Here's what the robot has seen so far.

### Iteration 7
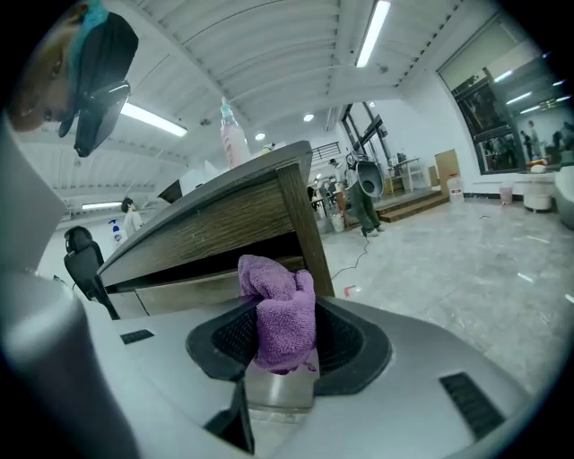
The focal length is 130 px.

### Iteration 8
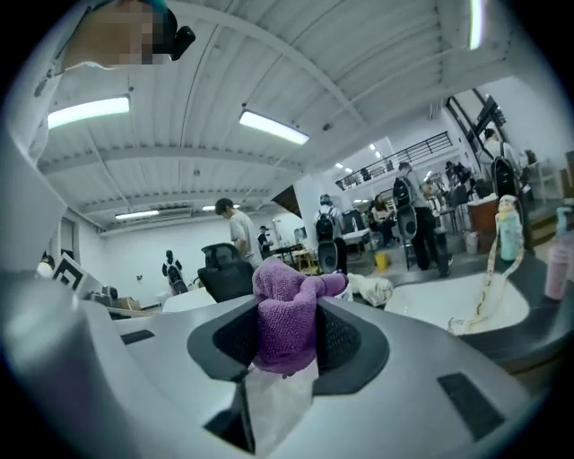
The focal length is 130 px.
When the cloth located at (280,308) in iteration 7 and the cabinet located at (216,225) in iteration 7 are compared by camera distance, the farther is the cabinet.
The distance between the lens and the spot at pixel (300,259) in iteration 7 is 132mm.
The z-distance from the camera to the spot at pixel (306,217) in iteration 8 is 3851mm.
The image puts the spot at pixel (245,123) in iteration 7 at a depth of 2300mm.
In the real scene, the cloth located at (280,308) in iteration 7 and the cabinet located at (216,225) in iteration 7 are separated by 99mm, point to point.
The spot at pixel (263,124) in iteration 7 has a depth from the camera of 2480mm.
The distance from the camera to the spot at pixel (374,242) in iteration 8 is 2682mm.
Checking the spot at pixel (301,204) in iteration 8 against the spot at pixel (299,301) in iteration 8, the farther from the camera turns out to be the spot at pixel (301,204) in iteration 8.
